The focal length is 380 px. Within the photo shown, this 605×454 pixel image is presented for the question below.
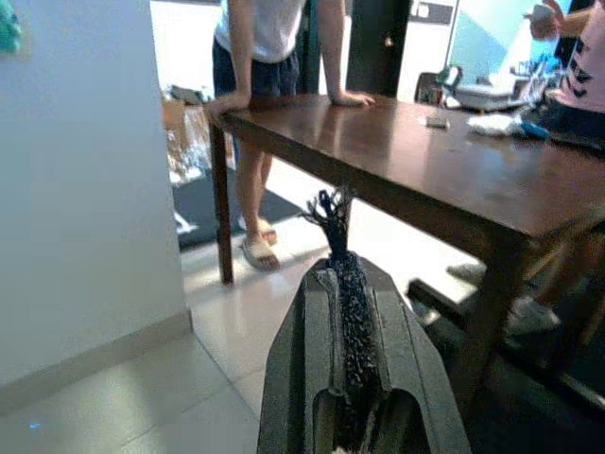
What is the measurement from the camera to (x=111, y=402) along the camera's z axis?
0.956m

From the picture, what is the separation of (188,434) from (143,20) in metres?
0.955

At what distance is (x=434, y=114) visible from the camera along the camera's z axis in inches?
43.85

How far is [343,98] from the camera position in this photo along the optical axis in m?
1.210

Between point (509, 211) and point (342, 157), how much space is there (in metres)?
0.286

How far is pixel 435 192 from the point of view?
536 millimetres

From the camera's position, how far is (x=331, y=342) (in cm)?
7.4

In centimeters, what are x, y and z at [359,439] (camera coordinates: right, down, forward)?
(1.1, 4.2, 7.2)

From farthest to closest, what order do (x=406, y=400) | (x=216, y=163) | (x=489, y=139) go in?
(x=216, y=163) > (x=489, y=139) > (x=406, y=400)

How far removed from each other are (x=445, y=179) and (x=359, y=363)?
1.865ft

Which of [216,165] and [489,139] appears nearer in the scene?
[489,139]

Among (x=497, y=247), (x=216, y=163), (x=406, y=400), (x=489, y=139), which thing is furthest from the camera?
(x=216, y=163)

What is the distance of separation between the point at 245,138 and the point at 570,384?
107.6cm

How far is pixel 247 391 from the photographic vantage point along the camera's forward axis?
100.5 cm

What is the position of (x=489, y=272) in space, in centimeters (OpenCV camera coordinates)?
(23.2, 6.4, 47.2)

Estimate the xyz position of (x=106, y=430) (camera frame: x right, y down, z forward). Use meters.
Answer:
(-0.465, 0.492, 0.887)

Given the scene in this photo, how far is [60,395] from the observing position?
971 millimetres

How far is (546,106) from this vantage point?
107.5 cm

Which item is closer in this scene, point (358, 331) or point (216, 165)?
point (358, 331)

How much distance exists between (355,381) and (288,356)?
1.4 centimetres

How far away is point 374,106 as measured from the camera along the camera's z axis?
121.0 cm

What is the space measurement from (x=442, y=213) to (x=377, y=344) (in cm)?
46.6

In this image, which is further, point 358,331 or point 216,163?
point 216,163
